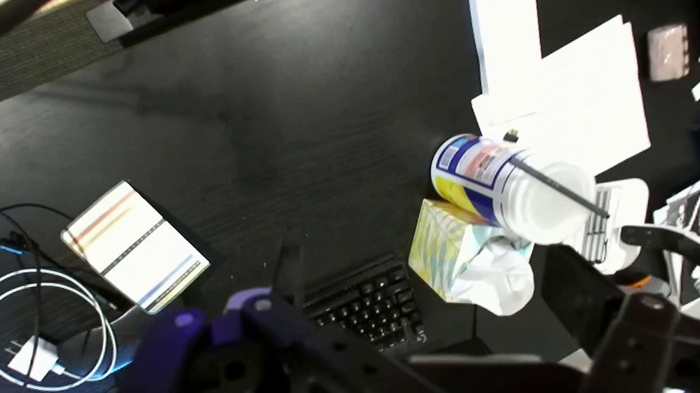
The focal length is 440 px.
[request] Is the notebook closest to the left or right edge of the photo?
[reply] left
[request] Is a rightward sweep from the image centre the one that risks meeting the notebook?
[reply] no
